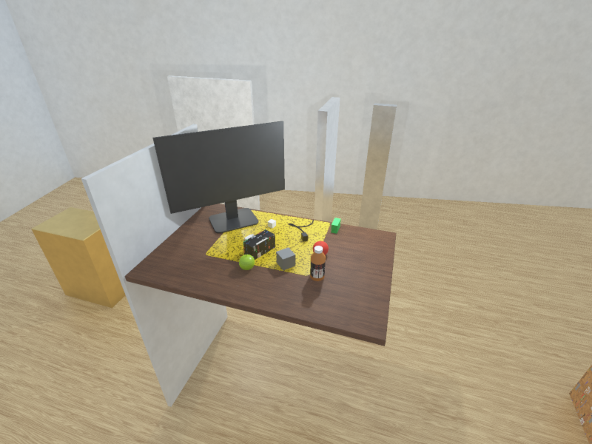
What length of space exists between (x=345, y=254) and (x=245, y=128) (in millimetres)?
702

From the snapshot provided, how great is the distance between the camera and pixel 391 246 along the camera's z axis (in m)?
1.462

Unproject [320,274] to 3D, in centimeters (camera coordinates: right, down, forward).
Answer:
(9.2, 20.0, 125.5)

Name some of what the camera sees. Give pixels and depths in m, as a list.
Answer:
- box (260, 244): 1.368 m
- bottle (317, 264): 1.229 m
- block (286, 258): 1.300 m
- monitor (222, 169): 1.479 m

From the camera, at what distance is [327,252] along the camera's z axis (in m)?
1.391

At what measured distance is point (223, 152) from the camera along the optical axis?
56.71 inches

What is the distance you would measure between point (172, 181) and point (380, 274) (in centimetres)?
95.7

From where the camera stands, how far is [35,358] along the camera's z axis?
2041mm

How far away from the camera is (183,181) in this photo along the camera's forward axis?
4.682 feet

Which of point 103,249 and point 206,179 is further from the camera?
point 103,249

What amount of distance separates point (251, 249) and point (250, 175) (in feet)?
1.298

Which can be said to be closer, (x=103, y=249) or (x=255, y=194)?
(x=255, y=194)

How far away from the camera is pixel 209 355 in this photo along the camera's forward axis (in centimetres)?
206.0

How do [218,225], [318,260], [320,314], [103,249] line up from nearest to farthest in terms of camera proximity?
[320,314] → [318,260] → [218,225] → [103,249]

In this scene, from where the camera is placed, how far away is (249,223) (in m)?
1.600

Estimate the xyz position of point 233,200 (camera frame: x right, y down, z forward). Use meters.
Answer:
(-0.302, -0.105, 1.580)

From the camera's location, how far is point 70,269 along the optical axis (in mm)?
2285

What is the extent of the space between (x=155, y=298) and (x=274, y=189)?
76.0 cm
